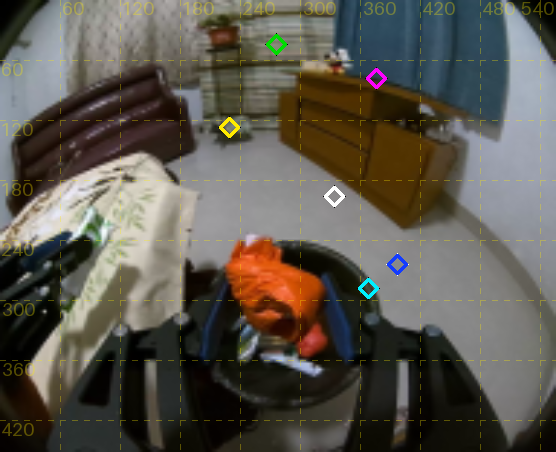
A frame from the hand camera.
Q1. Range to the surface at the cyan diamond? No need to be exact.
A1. About 26cm.

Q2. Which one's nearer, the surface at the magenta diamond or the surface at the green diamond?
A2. The surface at the magenta diamond.

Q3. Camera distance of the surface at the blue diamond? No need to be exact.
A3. About 88cm.

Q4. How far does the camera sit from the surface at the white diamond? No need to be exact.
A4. About 126cm.

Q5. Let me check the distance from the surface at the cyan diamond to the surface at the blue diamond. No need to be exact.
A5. About 76cm.

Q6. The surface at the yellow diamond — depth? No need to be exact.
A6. About 180cm.

